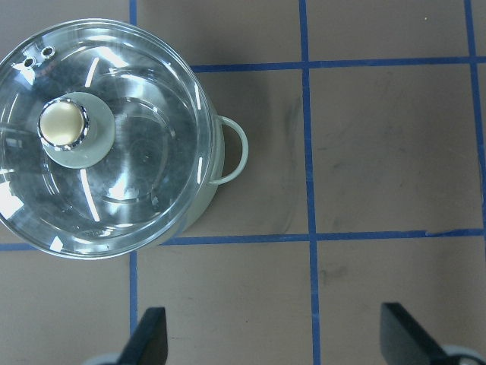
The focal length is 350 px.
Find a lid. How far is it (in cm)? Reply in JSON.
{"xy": [107, 131], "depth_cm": 31.6}
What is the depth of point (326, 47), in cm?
48.7
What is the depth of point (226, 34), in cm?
48.9
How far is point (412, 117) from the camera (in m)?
0.480
